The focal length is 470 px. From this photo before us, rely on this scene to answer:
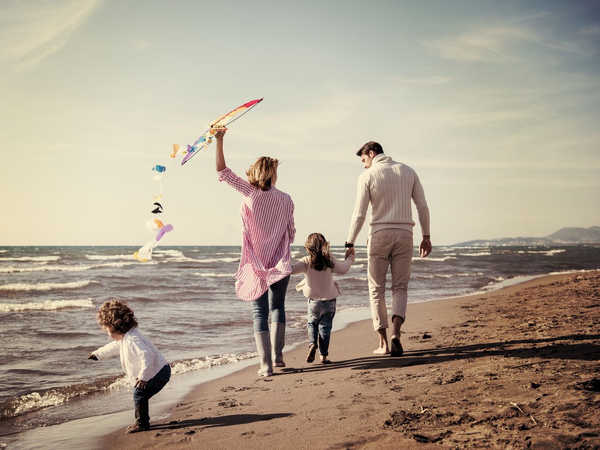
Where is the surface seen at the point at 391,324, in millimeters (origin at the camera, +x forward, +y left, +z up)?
(6664, -1306, -1420)

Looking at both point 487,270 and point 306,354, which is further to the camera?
point 487,270

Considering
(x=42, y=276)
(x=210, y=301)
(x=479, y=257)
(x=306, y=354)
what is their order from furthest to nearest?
(x=479, y=257) > (x=42, y=276) > (x=210, y=301) > (x=306, y=354)

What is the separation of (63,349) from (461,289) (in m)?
10.5

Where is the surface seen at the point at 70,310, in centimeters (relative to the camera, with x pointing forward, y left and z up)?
(879, 433, -162)

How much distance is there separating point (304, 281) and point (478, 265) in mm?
22942

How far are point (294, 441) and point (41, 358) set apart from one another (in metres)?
4.04

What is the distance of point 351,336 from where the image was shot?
5.97 meters

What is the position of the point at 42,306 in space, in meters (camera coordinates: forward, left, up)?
(9.16, 5.06, -1.61)

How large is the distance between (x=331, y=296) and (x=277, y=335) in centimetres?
72

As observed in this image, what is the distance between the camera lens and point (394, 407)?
8.72 feet

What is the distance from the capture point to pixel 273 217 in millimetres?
3955

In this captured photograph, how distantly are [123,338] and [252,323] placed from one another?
4.86 m

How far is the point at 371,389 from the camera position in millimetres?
3102

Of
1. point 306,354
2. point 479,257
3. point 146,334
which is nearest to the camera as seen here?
point 306,354

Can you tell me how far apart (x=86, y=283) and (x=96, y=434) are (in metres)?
12.3

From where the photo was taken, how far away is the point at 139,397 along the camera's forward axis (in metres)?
2.93

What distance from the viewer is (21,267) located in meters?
21.9

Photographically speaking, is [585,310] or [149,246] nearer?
[149,246]

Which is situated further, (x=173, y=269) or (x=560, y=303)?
(x=173, y=269)

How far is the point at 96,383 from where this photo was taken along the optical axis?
4.28m

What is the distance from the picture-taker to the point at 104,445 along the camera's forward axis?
2754 mm

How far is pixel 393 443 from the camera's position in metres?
2.18
